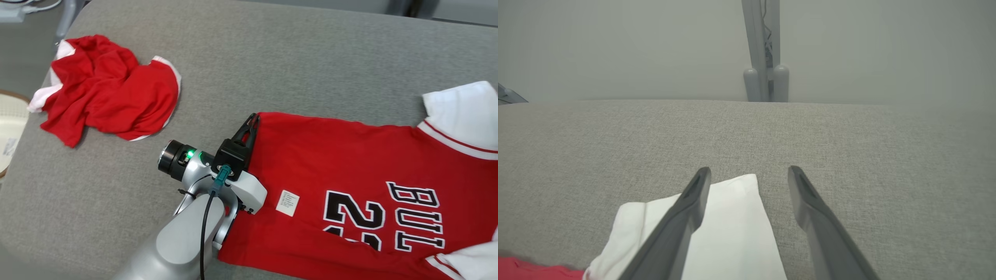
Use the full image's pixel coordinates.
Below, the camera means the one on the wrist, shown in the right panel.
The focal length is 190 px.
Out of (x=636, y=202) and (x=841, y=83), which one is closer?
(x=636, y=202)

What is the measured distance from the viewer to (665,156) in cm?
19.5

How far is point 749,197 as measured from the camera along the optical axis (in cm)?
15.4

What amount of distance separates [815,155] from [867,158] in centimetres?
4.3

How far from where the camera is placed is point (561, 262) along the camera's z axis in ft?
0.482

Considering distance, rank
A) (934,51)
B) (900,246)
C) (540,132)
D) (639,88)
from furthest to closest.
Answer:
(639,88) > (934,51) > (540,132) > (900,246)

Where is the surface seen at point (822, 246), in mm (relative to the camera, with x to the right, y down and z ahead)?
(26, 32, 66)

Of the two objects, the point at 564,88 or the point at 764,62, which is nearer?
the point at 764,62

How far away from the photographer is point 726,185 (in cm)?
16.3

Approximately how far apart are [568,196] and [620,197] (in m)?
0.062

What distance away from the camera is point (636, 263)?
55mm

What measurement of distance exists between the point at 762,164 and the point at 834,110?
0.103 metres

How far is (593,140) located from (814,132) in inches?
10.29

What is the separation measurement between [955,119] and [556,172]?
416 mm

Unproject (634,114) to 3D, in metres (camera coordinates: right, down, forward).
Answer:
(-0.151, -0.054, 0.256)

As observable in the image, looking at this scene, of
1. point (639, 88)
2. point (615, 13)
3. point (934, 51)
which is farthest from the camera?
point (639, 88)

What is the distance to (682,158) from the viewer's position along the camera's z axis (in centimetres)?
19.0

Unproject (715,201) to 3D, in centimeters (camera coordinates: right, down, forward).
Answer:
(-2.5, 3.8, 15.7)

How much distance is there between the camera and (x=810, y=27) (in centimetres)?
36.1

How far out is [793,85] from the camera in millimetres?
471

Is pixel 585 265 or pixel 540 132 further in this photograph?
pixel 540 132

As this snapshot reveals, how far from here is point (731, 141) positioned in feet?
0.642

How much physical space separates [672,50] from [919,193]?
514mm
